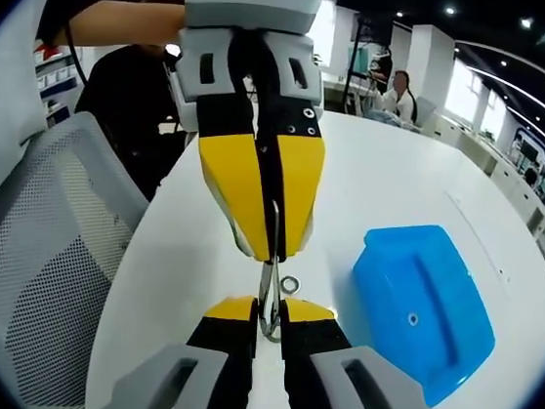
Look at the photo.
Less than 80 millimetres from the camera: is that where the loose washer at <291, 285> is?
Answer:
No
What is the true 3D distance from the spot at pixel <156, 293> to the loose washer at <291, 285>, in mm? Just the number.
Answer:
129
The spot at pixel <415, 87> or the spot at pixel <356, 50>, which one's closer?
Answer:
spot at pixel <356, 50>
